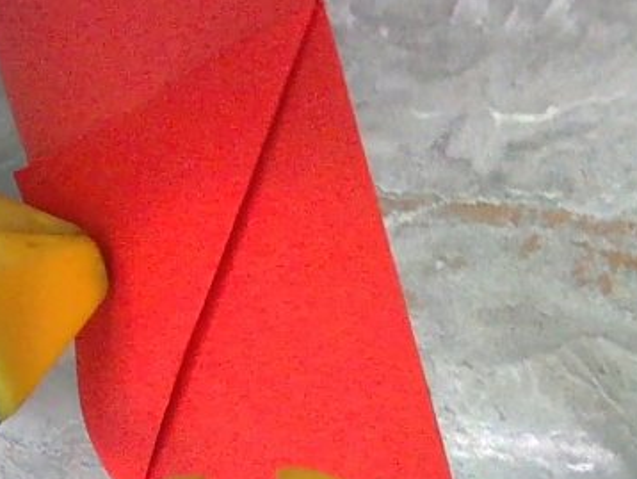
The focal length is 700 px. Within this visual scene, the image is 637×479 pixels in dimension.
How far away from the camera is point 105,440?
173 millimetres

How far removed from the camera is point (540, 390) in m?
0.105

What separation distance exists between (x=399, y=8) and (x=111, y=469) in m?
0.135

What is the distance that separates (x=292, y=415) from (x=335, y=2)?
0.077m

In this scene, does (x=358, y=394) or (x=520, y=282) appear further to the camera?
(x=358, y=394)

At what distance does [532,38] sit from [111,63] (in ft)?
0.291

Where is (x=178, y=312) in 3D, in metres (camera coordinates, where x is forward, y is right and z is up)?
(0.147, -0.030, -0.016)

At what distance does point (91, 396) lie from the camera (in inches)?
6.78

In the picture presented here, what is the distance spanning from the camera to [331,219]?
0.393 ft

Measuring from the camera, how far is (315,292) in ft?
0.413

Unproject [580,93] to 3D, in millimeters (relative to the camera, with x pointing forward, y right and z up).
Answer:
(92, 33, 18)

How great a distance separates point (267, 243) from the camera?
0.422ft

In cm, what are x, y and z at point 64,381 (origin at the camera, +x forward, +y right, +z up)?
(19.0, -7.2, -4.0)

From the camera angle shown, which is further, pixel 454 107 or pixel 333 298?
pixel 333 298

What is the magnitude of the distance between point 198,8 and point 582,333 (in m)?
0.084

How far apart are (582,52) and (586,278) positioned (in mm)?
29

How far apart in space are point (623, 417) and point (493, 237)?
0.097 feet

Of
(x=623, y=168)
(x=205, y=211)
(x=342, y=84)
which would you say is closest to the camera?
(x=623, y=168)

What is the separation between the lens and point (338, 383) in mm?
129

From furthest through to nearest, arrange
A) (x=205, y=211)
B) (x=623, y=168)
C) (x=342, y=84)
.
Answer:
(x=205, y=211), (x=342, y=84), (x=623, y=168)

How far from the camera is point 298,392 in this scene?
0.135 m

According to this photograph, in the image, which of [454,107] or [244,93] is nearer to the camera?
[454,107]

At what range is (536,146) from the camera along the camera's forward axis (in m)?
0.097
